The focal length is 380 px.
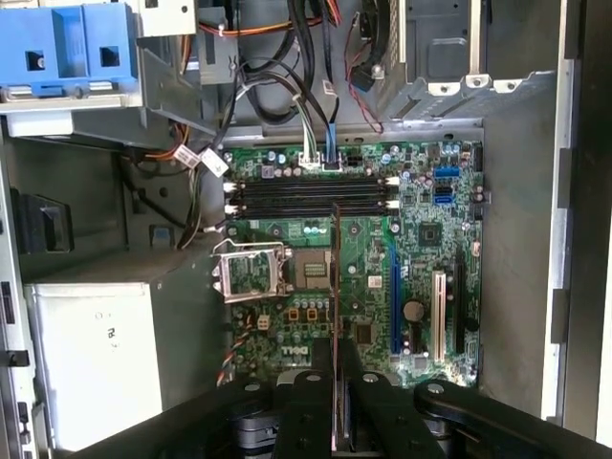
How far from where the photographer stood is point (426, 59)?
34.9 cm

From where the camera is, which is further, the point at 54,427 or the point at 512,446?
the point at 54,427

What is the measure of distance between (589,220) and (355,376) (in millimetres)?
158

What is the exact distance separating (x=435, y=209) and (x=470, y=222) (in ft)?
0.12

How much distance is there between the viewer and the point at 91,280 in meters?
0.24

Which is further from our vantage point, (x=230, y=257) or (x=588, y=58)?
(x=230, y=257)

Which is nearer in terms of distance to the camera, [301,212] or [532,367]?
[532,367]

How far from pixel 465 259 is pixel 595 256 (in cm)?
16.7

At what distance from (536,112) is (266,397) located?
263 millimetres

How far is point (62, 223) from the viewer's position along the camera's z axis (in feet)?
0.77

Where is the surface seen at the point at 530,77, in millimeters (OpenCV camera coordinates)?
(122, -85, 204)

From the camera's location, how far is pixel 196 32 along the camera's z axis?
0.21m

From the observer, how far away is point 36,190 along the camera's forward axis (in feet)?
0.82

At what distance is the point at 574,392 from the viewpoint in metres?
0.21

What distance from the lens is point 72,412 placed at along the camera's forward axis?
0.812 feet

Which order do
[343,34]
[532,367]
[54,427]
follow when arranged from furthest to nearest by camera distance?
[343,34], [532,367], [54,427]

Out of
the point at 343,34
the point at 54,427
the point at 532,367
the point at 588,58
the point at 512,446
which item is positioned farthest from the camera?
the point at 343,34

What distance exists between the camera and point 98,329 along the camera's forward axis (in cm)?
23.9

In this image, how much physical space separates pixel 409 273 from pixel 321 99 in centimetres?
18.4

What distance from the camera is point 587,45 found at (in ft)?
0.61

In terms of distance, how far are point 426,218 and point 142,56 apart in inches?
10.40

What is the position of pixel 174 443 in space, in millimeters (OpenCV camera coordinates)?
(-30, 47, 84)

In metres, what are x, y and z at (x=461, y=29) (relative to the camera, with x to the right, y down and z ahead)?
(0.142, -0.187, 0.342)
